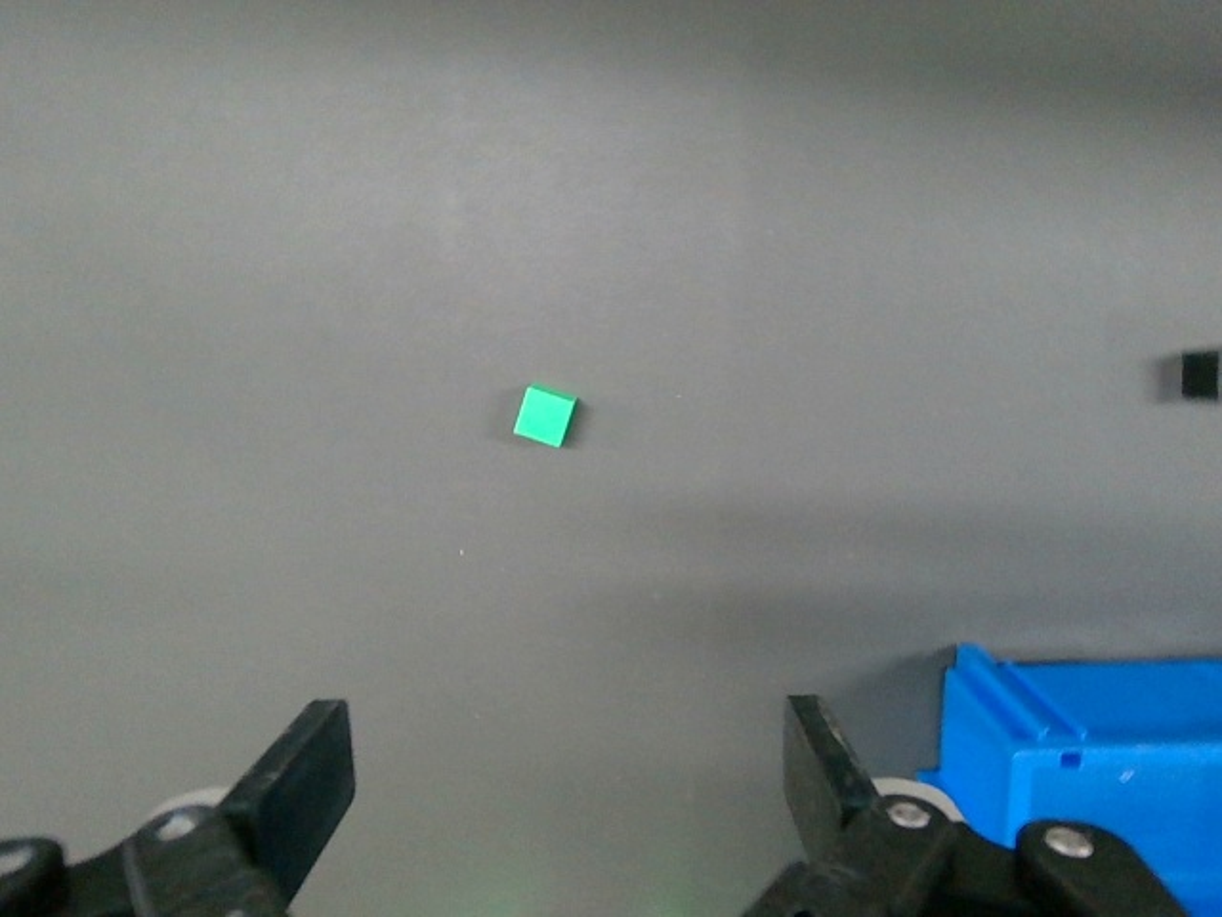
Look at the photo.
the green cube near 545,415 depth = 53.7cm
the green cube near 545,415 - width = 3.6cm
